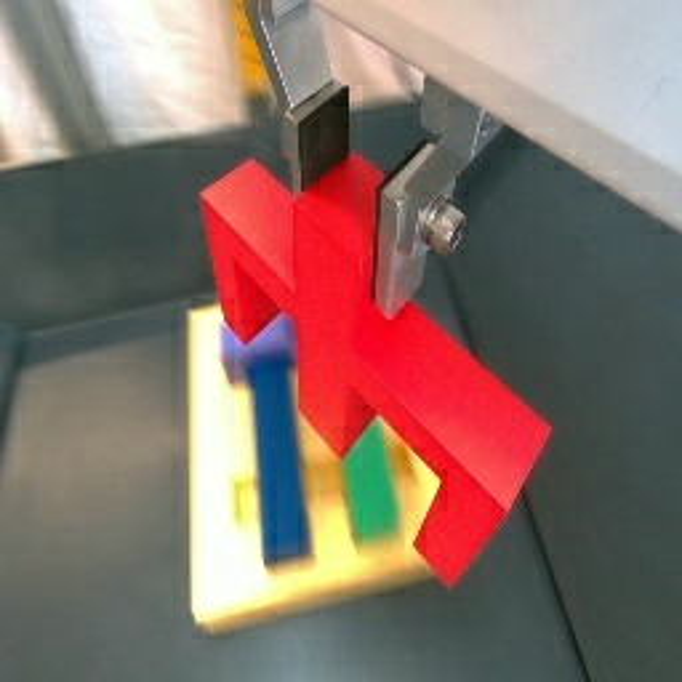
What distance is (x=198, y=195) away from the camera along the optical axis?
17.87 inches

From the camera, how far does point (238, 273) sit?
200 mm

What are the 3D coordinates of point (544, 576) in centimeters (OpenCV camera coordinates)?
(19.2, 16.1, 37.5)

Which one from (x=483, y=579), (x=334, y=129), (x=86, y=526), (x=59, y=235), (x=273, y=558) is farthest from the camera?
(x=59, y=235)

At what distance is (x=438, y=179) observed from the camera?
11.1 cm

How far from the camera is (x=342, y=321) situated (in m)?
0.14

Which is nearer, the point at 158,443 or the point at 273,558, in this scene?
the point at 273,558

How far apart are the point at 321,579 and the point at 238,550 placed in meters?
0.07

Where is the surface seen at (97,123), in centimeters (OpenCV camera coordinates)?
(-27.0, -18.6, 47.1)

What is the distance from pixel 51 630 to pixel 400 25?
454 mm

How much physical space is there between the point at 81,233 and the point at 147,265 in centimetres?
7.1

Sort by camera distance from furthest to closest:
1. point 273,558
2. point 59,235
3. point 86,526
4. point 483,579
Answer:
point 59,235 > point 86,526 > point 483,579 > point 273,558

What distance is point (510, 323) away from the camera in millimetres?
449

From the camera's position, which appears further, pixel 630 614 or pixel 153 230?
pixel 153 230

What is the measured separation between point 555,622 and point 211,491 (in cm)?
31.1

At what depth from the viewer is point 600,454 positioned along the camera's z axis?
1.174 feet

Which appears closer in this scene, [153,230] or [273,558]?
[273,558]

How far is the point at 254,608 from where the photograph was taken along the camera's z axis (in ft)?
1.09

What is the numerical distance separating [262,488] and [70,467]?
0.24 metres

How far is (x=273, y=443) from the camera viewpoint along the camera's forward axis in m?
0.35

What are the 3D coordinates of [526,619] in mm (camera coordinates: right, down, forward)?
(168, 183, 360)

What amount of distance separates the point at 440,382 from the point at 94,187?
41.8 cm

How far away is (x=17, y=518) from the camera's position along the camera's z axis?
1.334ft
